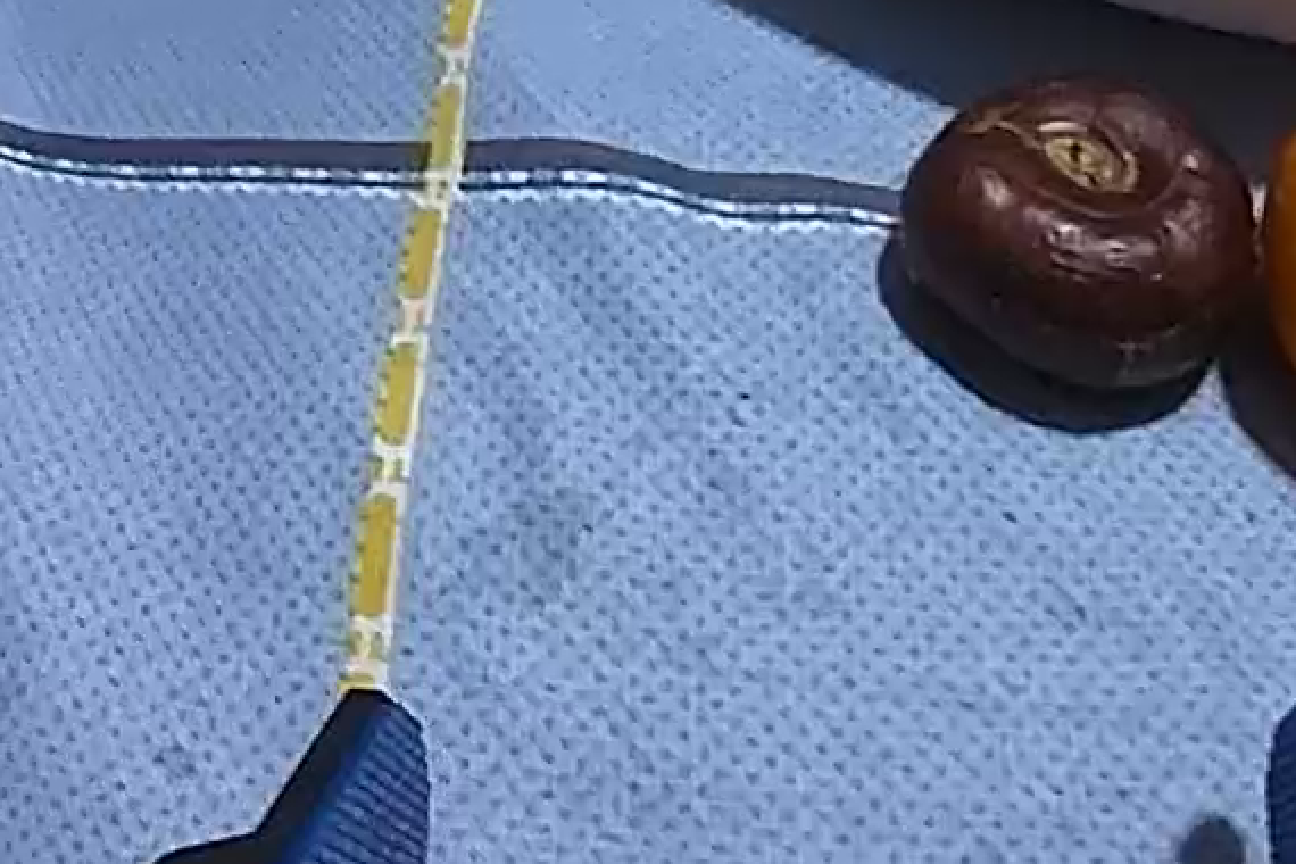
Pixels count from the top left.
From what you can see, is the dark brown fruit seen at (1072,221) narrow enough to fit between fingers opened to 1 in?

No.

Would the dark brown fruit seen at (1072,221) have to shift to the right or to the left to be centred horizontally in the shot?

Left.

